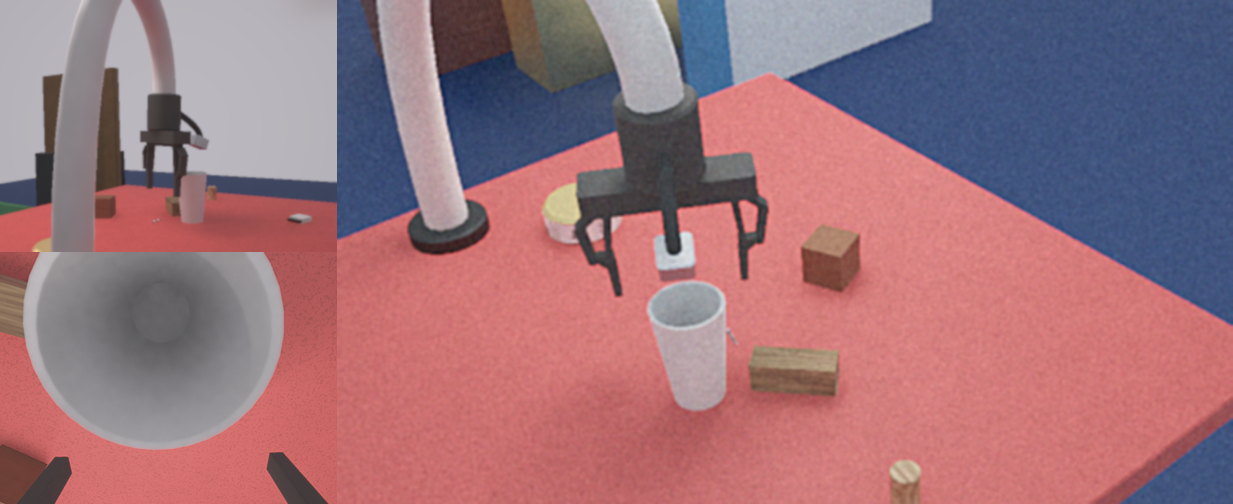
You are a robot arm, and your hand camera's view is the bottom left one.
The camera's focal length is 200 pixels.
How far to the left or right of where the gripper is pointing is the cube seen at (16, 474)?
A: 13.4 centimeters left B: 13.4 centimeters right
A
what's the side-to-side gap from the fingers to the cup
1.1 centimeters left
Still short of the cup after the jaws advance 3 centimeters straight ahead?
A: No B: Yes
B
